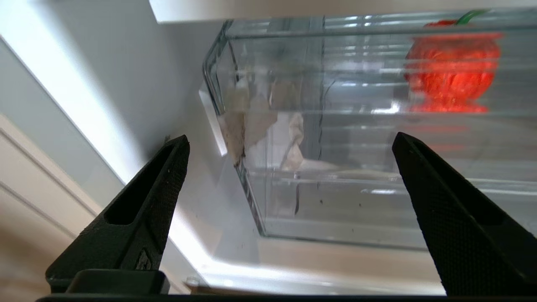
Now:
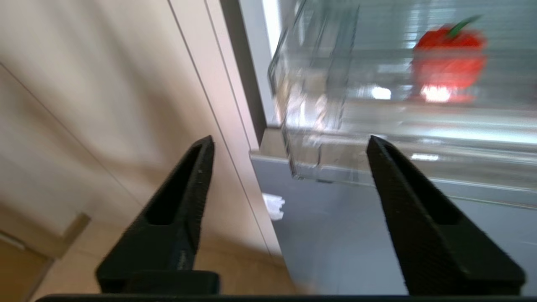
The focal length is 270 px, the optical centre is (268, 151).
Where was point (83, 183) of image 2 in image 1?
out of view
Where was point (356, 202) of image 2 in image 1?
out of view
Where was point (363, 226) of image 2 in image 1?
out of view
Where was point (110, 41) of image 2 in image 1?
out of view
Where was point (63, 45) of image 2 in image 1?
out of view
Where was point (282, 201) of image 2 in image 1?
out of view
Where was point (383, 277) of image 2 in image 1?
out of view
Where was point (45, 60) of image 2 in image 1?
out of view
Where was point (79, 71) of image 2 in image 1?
out of view
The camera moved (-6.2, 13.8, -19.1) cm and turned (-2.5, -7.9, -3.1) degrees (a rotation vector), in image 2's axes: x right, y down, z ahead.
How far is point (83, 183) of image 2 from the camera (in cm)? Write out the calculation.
Match in image 1: out of view, so can't triangulate
Estimated depth ≈ 95.6 cm
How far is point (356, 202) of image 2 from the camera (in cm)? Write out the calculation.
Match in image 1: out of view, so can't triangulate
Estimated depth ≈ 40.5 cm
